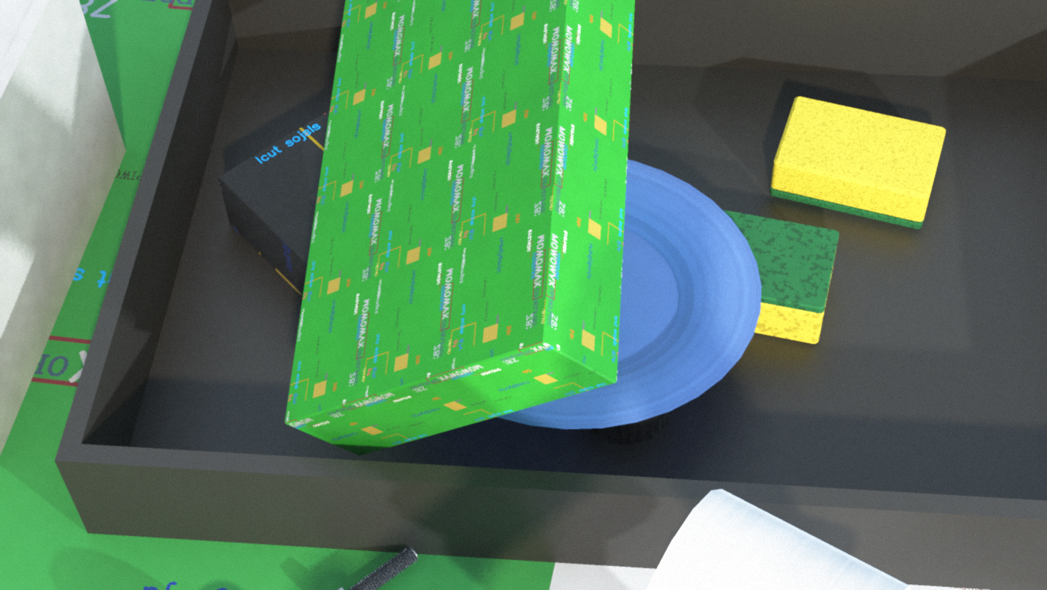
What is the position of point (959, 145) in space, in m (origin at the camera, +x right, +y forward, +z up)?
(0.286, 1.093, 0.098)

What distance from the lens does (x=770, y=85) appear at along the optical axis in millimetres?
1131

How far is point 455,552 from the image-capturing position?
2.997ft

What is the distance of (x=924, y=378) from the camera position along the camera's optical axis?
3.211ft

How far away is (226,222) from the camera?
3.504 ft

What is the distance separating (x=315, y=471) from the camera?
0.865m

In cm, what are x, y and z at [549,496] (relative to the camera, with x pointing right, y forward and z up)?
(1.3, 85.9, -10.4)

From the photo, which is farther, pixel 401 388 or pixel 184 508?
pixel 184 508

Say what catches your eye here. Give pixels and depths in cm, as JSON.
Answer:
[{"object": "bolt", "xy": [387, 570], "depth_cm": 90.0}]

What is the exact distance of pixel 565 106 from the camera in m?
0.822

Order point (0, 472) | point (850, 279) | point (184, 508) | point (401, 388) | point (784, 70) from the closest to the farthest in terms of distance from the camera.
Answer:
point (401, 388) → point (184, 508) → point (0, 472) → point (850, 279) → point (784, 70)

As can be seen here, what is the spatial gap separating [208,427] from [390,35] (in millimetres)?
250

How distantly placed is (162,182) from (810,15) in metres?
0.434

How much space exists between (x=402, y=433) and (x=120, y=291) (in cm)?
19.5

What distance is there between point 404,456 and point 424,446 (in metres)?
0.013

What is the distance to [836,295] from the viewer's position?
101.9cm

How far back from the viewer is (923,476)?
0.937m
